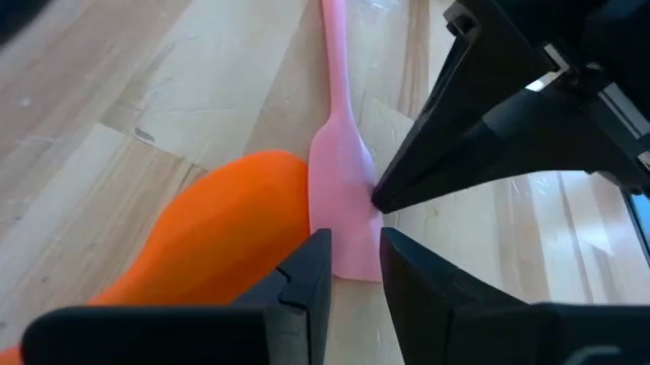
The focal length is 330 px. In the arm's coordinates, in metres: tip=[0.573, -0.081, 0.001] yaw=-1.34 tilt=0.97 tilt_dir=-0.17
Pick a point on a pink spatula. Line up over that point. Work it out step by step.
Pink spatula: pixel (340, 193)
Spot straight below the gripper: (342, 251)
Error right in the image ~ -0.002 m
Error up in the image ~ 0.021 m
Image right, in the arm's axes = (cos(yaw), sin(yaw)) = (cos(-1.34), sin(-1.34)) = (0.229, -0.973)
Image up, in the arm's axes = (-sin(yaw), cos(yaw)) = (0.973, 0.229)
Move = error right * image right + error up * image up = -0.002 * (0.229, -0.973) + 0.021 * (0.973, 0.229) = (0.020, 0.007) m
Goal = tip + move = (0.573, -0.081) + (0.020, 0.007) = (0.593, -0.074) m
Distance to move = sqrt(0.020**2 + 0.007**2) = 0.021 m
Lined up before moving (within 0.02 m)? 0.021 >= 0.02, so no
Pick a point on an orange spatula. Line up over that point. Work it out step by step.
Orange spatula: pixel (218, 238)
Spot straight below the gripper: (342, 251)
Error right in the image ~ -0.043 m
Error up in the image ~ -0.003 m
Image right, in the arm's axes = (cos(yaw), sin(yaw)) = (cos(-1.34), sin(-1.34)) = (0.229, -0.973)
Image up, in the arm's axes = (-sin(yaw), cos(yaw)) = (0.973, 0.229)
Move = error right * image right + error up * image up = -0.043 * (0.229, -0.973) + (-0.003) * (0.973, 0.229) = (-0.013, 0.041) m
Goal = tip + move = (0.573, -0.081) + (-0.013, 0.041) = (0.560, -0.040) m
Distance to move = sqrt((-0.013)**2 + 0.041**2) = 0.043 m
Lined up before moving (within 0.02 m)? 0.043 >= 0.02, so no
